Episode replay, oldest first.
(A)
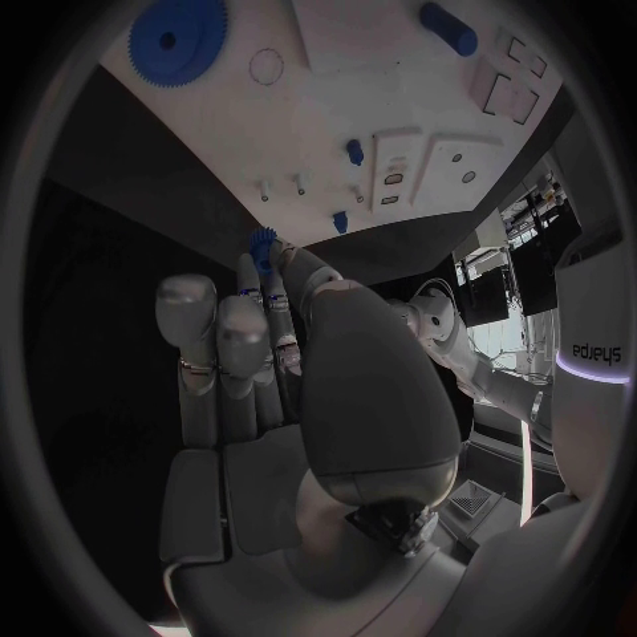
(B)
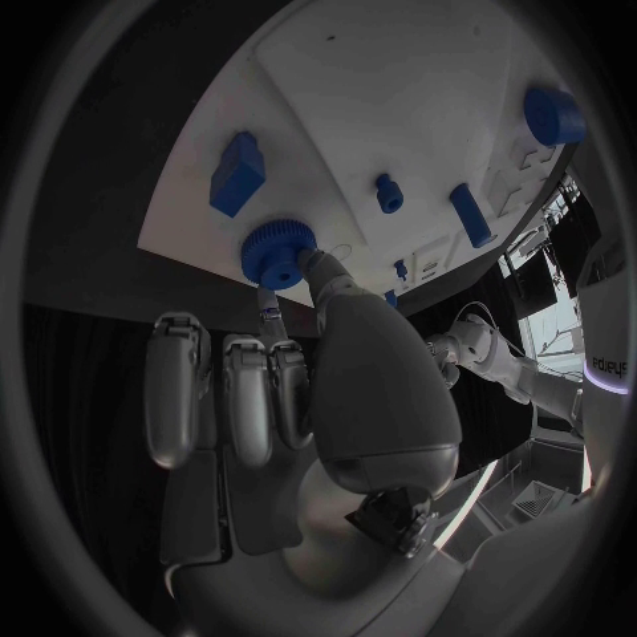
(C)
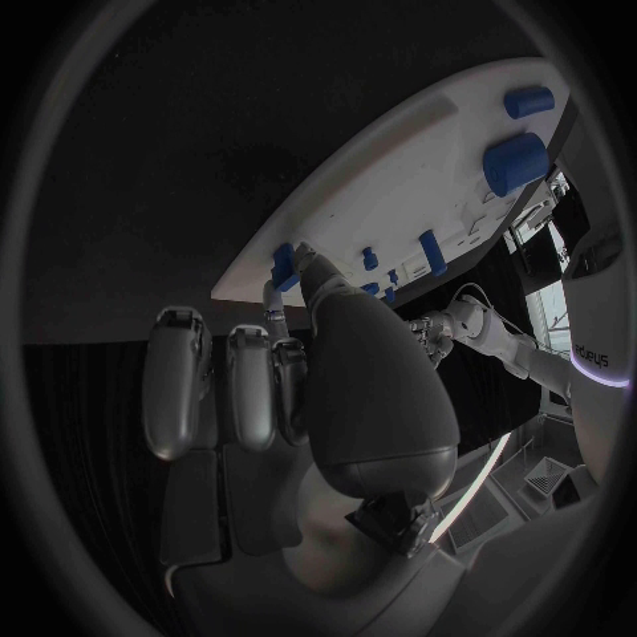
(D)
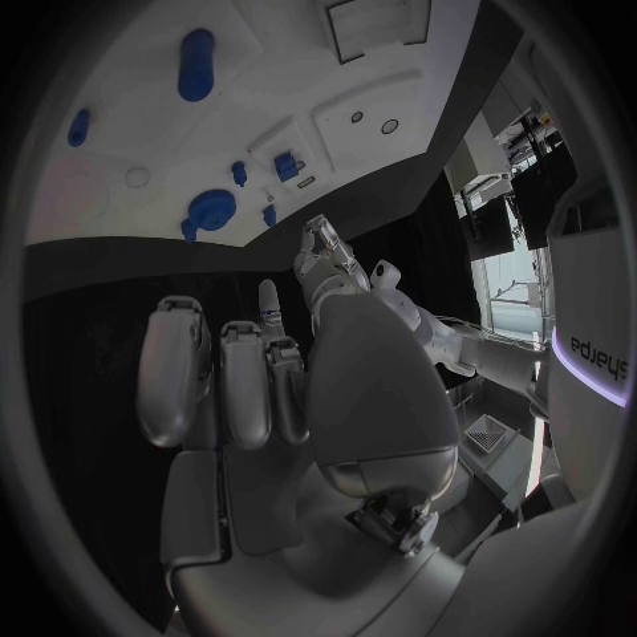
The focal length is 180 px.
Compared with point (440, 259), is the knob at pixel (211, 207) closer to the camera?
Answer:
yes
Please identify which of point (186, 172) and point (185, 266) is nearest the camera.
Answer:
point (186, 172)
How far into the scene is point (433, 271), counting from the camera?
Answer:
~116.5 centimetres
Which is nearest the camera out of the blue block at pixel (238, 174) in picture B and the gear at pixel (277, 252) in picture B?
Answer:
the blue block
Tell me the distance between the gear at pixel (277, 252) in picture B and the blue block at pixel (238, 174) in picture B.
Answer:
~6.2 centimetres
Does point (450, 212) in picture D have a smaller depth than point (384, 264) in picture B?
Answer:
no
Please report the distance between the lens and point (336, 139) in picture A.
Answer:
~13.6 centimetres
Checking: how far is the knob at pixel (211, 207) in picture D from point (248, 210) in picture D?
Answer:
~7.7 centimetres
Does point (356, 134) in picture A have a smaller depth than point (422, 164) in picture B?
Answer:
no
